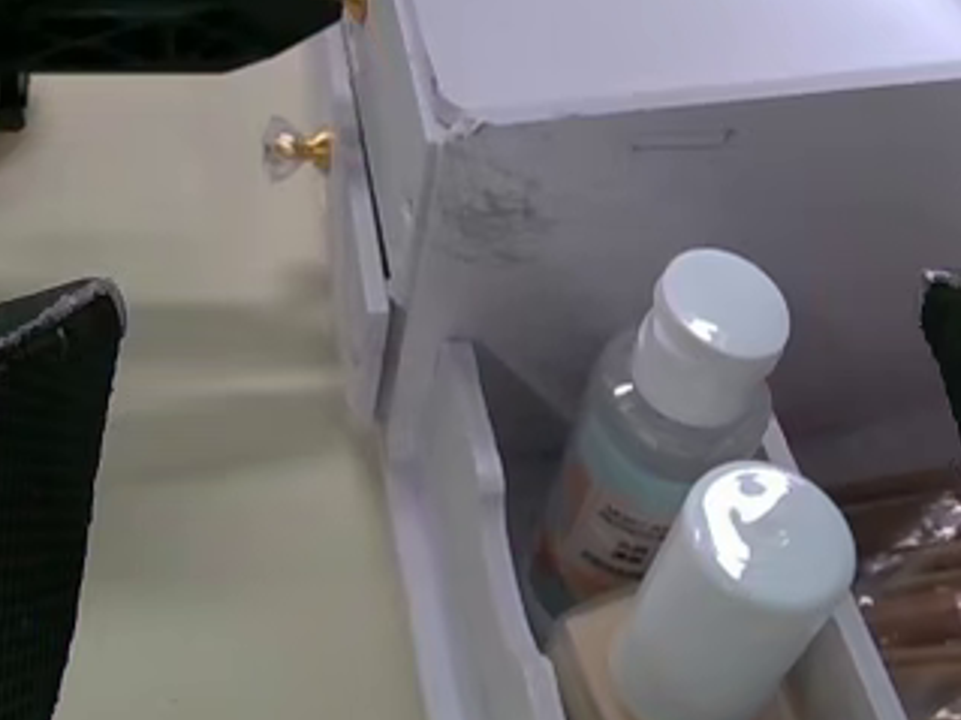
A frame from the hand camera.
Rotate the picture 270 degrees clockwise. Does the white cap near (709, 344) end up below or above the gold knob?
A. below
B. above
B. above
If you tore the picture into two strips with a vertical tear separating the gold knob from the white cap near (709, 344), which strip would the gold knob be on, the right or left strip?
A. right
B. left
B. left
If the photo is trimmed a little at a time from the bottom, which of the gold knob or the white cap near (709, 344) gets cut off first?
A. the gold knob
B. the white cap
B. the white cap
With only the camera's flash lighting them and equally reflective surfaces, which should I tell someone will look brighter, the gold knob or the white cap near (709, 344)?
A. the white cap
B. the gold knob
A. the white cap
